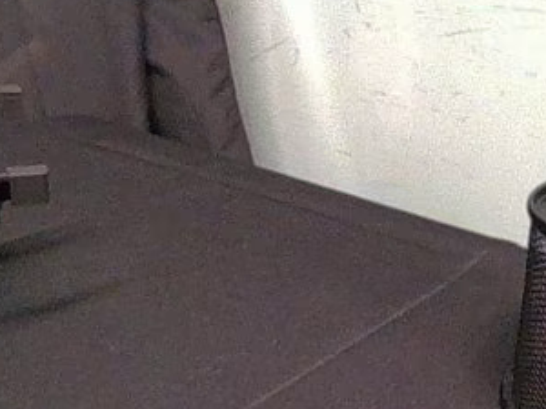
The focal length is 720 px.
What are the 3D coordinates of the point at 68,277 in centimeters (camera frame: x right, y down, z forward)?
(-13.1, 4.8, 46.8)

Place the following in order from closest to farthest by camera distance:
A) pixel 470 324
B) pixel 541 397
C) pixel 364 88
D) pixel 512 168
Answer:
pixel 541 397 → pixel 470 324 → pixel 512 168 → pixel 364 88

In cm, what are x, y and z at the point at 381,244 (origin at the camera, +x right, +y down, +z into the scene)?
(7.5, 2.8, 49.0)

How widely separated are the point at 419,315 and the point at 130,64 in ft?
2.046

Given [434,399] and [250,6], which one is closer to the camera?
[434,399]

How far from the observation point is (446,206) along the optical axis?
0.867 meters

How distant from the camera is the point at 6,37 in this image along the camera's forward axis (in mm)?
842

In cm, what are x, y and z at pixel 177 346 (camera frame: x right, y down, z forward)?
(-5.1, 7.6, 38.0)

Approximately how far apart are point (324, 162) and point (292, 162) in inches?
2.87

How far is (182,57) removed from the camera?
0.955m

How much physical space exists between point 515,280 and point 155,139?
44.6 centimetres

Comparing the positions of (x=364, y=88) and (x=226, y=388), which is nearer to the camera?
(x=226, y=388)

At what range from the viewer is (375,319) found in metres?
0.395

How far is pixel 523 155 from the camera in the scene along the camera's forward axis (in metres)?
0.765

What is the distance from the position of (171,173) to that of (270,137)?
0.459 metres

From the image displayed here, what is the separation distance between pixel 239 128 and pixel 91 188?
43.6cm

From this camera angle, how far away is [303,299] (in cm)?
42.3

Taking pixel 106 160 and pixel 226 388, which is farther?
pixel 106 160

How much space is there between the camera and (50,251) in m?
0.508

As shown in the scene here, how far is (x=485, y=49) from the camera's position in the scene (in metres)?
0.770

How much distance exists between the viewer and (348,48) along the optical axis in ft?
3.031

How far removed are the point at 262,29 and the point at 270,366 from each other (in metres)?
0.759

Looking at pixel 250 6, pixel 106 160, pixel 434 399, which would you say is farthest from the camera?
pixel 250 6
